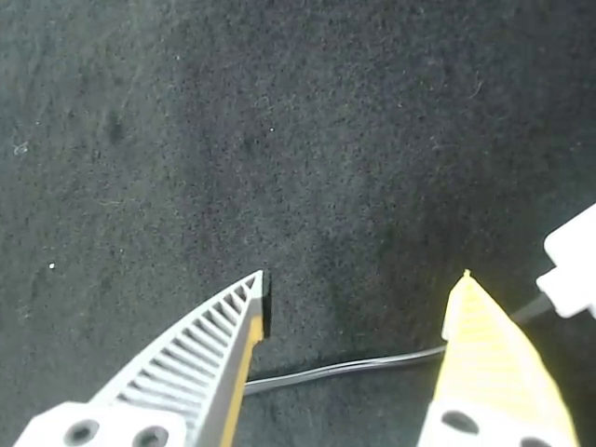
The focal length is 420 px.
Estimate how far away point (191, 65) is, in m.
0.16
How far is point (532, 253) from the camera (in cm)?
12.8
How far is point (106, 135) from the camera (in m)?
0.17
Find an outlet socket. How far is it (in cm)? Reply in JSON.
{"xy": [575, 264], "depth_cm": 11.3}
